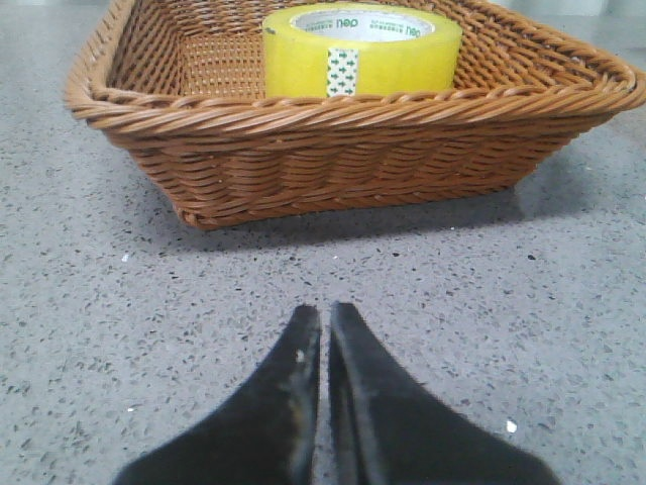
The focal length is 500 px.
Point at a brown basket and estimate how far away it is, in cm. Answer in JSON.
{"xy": [167, 75], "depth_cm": 30.5}
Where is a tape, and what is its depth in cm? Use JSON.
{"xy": [326, 50], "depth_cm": 24.3}
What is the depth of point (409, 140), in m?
0.20
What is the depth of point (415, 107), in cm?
17.9
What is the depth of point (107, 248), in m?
0.21
